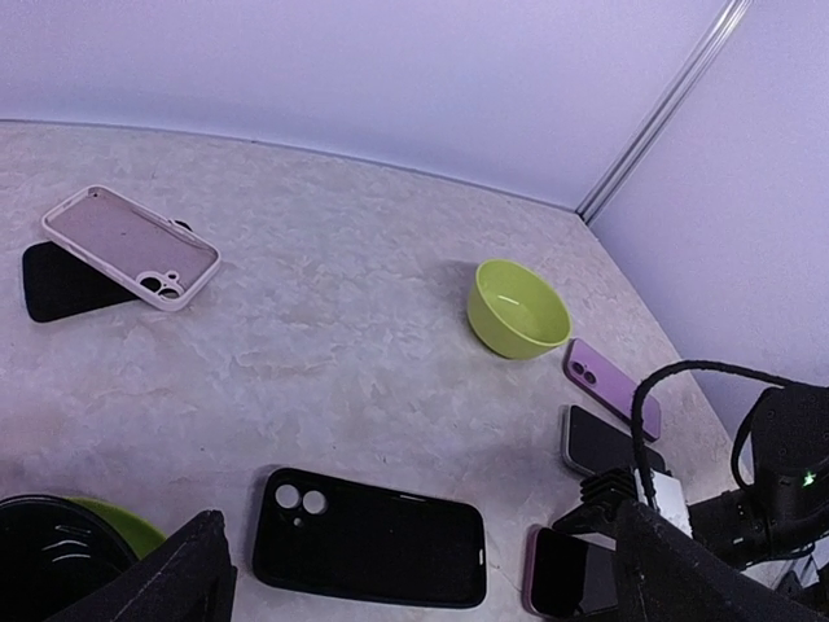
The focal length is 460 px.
1. How far is it from the fingertips to the phone case at column 150, row 255?
(A) 0.443 metres
(B) 0.316 metres
(C) 0.621 metres
B
2. Where does the dark phone at column 593, row 447 sit laterally compared with the fingertips?
(A) 0.170 metres to the right
(B) 0.170 metres to the left
A
3. lateral delta fingertips to the purple phone at column 588, row 368
(A) 0.195 metres to the right
(B) 0.195 metres to the left
A
4. Fingertips to the lime bowl at column 522, row 297, what's the distance?
(A) 0.793 metres
(B) 0.412 metres
B
